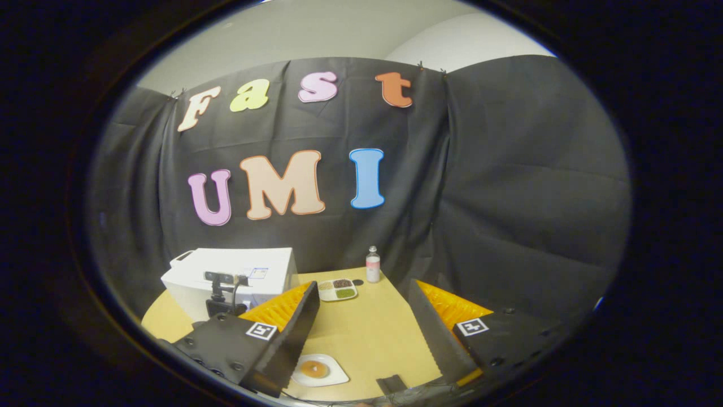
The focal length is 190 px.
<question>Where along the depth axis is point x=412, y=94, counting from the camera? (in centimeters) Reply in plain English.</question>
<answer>In this image, the depth of point x=412, y=94 is roughly 81.9 cm.</answer>
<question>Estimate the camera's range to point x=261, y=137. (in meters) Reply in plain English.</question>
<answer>The estimated depth of point x=261, y=137 from the camera is 0.680 m.</answer>
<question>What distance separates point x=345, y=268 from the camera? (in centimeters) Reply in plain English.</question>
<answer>Relative to the camera, point x=345, y=268 sits at a depth of 89.3 cm.</answer>
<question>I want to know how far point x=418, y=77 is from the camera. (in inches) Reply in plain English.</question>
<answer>Point x=418, y=77 lies at roughly 30.9 in from the camera.</answer>
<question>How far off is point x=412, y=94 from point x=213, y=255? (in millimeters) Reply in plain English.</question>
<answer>The distance from point x=213, y=255 to point x=412, y=94 is 1318 mm.</answer>
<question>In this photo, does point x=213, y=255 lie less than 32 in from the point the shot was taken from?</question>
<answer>yes</answer>
